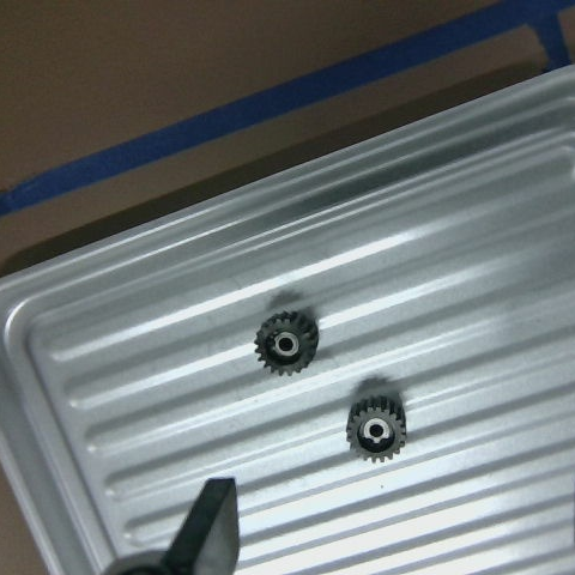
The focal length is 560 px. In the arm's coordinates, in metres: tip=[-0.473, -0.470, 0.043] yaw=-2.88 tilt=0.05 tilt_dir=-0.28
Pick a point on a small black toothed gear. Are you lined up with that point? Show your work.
Small black toothed gear: pixel (376, 428)
Where the gripper would land: (400, 446)
Gap right in the picture ≈ -0.008 m
Gap up in the picture ≈ 0.005 m
Picture right, in the arm's axes = (cos(yaw), sin(yaw)) = (cos(-2.88), sin(-2.88)) = (-0.966, -0.259)
Picture up, in the arm's axes = (-sin(yaw), cos(yaw)) = (0.259, -0.966)
Move = gap right * picture right + gap up * picture up = -0.008 * (-0.966, -0.259) + 0.005 * (0.259, -0.966) = (0.009, -0.003) m
Goal = tip + move = (-0.473, -0.470) + (0.009, -0.003) = (-0.464, -0.473) m
Length of the move = sqrt(0.009^2 + (-0.003)^2) = 0.009 m
Lined up (within 0.02 m)? 0.009 < 0.02, so yes
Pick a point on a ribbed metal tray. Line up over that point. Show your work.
Ribbed metal tray: pixel (496, 260)
Where the gripper would land: (400, 446)
Gap right in the picture ≈ 0.035 m
Gap up in the picture ≈ 0.063 m
Picture right, in the arm's axes = (cos(yaw), sin(yaw)) = (cos(-2.88), sin(-2.88)) = (-0.966, -0.259)
Picture up, in the arm's axes = (-sin(yaw), cos(yaw)) = (0.259, -0.966)
Move = gap right * picture right + gap up * picture up = 0.035 * (-0.966, -0.259) + 0.063 * (0.259, -0.966) = (-0.017, -0.070) m
Goal = tip + move = (-0.473, -0.470) + (-0.017, -0.070) = (-0.490, -0.540) m
Length of the move = sqrt((-0.017)^2 + (-0.070)^2) = 0.072 m
Lined up already (within 0.02 m)? 0.072 >= 0.02, so no
